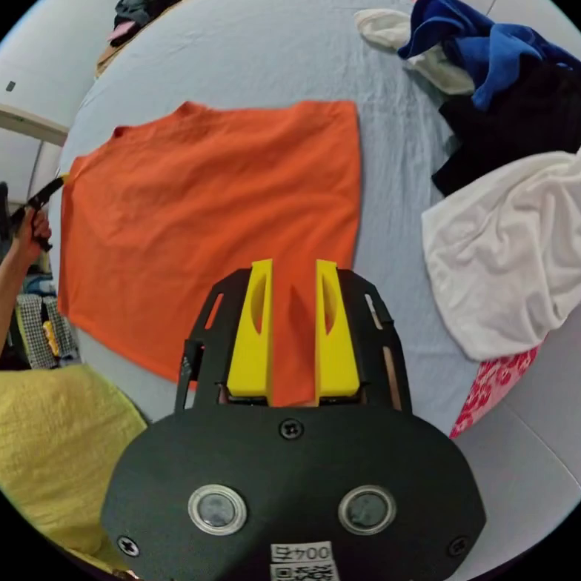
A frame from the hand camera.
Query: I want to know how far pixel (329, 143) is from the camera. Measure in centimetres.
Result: 22.2 cm.
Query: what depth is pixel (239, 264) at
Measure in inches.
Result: 10.7 in.
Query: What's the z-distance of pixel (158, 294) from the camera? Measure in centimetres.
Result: 30.8 cm.
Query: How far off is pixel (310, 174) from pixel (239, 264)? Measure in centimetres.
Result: 15.0 cm.
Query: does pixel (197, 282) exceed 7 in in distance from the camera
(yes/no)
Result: Yes.
